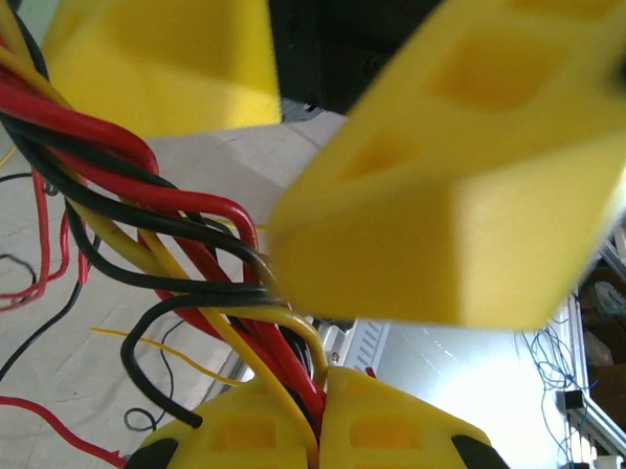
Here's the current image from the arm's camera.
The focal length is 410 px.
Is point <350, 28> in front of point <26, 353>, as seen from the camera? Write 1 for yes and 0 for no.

1

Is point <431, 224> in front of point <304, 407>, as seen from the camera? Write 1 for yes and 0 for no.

1

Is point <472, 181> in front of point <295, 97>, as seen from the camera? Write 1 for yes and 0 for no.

1

